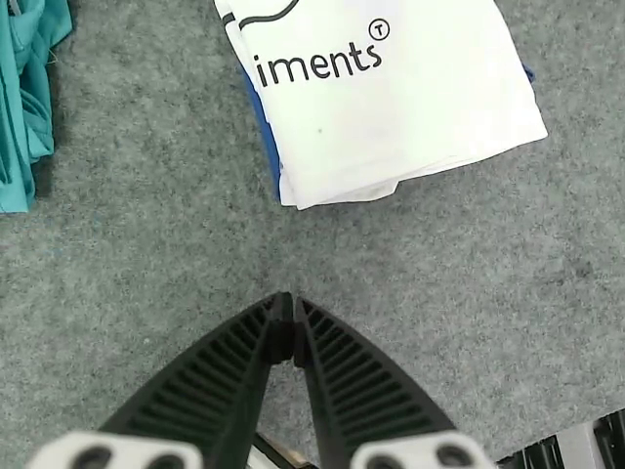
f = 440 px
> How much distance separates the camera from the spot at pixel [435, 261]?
282 millimeters
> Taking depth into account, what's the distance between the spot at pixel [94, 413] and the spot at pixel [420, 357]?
192 millimeters
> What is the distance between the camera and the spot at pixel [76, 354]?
242 millimeters
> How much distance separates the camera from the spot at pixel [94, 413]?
243 millimeters
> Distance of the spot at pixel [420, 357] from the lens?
280 millimeters
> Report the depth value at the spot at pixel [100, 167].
246 millimeters
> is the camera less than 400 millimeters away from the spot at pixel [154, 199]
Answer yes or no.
Yes
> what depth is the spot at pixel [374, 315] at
275 millimeters
